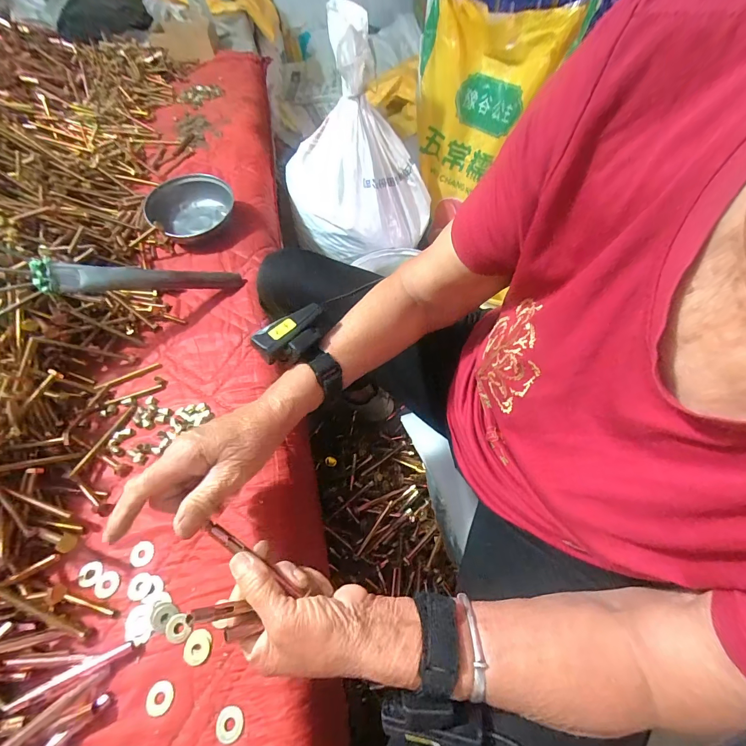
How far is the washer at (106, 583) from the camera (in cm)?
34.6
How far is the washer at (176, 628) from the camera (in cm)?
32.3
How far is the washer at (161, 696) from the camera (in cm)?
29.8
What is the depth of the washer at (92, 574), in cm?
35.2
